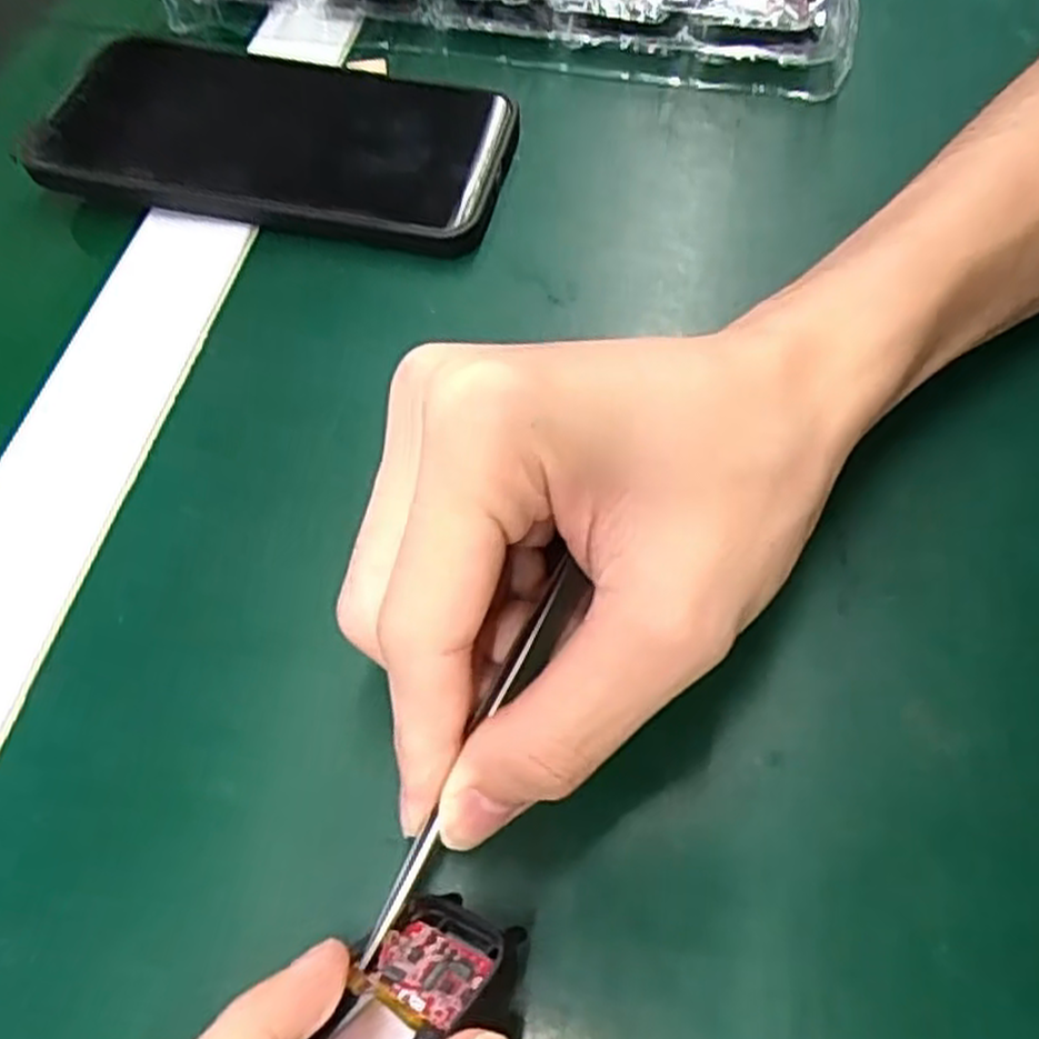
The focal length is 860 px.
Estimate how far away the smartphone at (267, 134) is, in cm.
30.8
